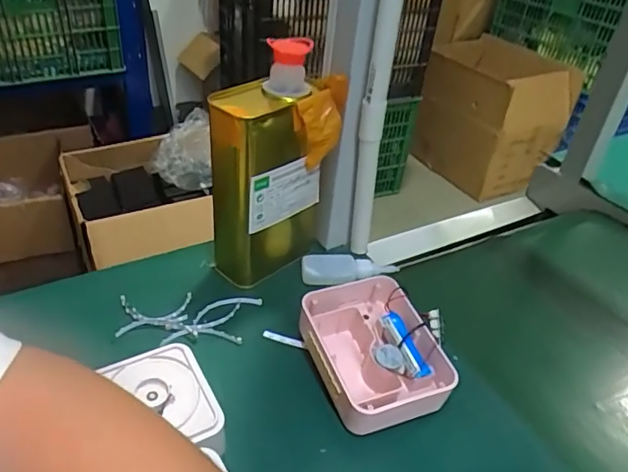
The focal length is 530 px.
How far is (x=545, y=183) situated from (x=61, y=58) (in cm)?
126.2

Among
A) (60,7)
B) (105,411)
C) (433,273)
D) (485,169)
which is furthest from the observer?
(485,169)

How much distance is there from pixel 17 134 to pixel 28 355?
1.56 metres

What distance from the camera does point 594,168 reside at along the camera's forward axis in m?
0.80

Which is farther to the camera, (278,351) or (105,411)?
(278,351)

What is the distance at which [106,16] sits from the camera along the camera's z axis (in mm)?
1344

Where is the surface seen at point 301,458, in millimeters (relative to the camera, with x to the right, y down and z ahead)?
(-11, 180, 431)

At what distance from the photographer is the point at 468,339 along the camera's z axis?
750 mm

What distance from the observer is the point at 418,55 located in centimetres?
174.1

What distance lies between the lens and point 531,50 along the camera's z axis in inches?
84.52

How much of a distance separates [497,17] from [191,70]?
1.27 meters

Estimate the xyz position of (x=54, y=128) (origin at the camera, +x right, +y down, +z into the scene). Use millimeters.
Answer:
(-807, -333, 1584)

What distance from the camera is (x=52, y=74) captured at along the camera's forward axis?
1361 mm

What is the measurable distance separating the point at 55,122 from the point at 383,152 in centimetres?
114.8

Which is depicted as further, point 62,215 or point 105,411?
point 62,215

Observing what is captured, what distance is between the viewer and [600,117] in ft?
2.50

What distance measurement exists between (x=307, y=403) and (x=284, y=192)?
20.4 cm

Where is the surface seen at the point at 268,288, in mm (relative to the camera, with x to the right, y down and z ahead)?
(-50, 57, 564)

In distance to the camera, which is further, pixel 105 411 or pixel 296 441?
pixel 296 441

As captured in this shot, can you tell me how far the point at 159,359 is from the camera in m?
0.43

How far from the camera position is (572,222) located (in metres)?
0.81

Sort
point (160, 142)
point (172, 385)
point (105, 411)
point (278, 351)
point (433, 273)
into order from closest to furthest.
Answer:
point (105, 411), point (172, 385), point (278, 351), point (433, 273), point (160, 142)

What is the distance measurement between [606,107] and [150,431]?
0.73m
